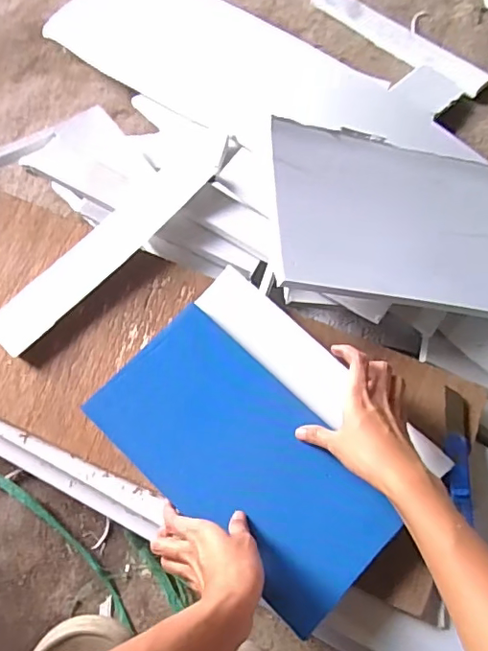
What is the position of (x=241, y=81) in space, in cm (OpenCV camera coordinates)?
(-0.5, -33.1, 75.6)

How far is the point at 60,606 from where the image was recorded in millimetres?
528

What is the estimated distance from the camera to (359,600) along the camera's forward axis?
1.591 ft

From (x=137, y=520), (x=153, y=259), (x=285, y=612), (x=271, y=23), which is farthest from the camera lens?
(x=271, y=23)

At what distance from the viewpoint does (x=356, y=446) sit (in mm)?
431

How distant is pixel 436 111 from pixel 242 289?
415 mm

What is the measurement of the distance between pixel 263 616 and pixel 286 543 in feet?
0.417

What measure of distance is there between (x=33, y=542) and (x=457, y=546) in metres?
0.425

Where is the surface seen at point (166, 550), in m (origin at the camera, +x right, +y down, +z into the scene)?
(-0.066, 0.191, 0.442)

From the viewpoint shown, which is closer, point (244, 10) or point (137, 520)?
point (137, 520)

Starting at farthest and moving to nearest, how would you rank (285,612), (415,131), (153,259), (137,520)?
(415,131) → (153,259) → (137,520) → (285,612)

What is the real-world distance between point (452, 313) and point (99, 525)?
43.3 cm

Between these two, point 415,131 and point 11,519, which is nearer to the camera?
point 11,519

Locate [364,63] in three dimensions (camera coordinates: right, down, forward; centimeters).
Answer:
(17.4, -37.8, 81.5)

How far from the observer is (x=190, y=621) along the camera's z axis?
13.15 inches

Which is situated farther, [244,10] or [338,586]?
[244,10]

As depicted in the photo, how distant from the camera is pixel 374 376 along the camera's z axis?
0.478 metres

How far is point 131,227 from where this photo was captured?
590 mm

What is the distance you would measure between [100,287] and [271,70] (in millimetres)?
410

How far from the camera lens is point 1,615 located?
1.717 feet

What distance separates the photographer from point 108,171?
63.2 centimetres

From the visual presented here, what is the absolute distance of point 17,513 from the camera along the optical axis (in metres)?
0.561

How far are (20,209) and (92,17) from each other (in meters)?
0.400
